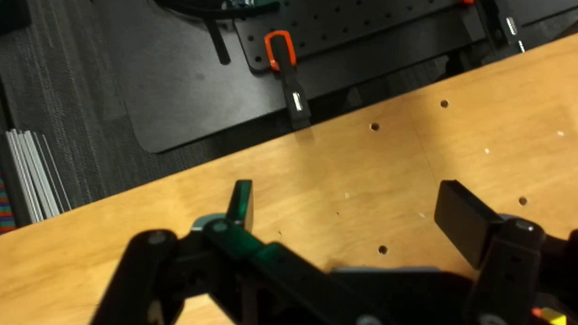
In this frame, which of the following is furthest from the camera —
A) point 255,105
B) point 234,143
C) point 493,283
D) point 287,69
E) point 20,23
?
point 20,23

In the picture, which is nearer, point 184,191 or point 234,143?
point 184,191

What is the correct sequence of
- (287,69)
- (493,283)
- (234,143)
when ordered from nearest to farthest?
(493,283)
(287,69)
(234,143)

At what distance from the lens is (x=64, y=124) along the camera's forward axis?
1.34 metres

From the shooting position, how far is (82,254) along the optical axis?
374mm

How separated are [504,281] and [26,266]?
0.46 meters

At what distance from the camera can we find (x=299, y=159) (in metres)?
0.38

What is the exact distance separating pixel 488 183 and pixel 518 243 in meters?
0.31

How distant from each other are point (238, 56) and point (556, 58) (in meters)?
0.35

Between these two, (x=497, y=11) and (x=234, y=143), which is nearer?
(x=497, y=11)

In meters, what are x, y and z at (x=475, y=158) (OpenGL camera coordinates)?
(0.202, 0.005, -0.373)

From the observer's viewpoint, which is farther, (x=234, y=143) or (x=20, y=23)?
(x=20, y=23)

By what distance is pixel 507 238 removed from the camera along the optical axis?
10.6 cm

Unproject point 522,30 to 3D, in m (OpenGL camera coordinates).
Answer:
(0.248, 0.141, -0.366)

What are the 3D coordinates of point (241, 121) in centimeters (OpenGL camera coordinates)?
(-5.3, 4.6, -38.5)

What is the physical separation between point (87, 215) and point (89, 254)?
0.04 meters

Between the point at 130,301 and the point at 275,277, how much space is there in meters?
0.04

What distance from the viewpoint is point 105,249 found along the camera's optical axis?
0.37 meters

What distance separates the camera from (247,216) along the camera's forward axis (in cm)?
12.7

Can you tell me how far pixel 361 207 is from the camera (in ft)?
1.22

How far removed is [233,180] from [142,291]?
29.5cm

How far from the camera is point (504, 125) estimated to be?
37.6cm

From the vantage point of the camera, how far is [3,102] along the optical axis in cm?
135.8
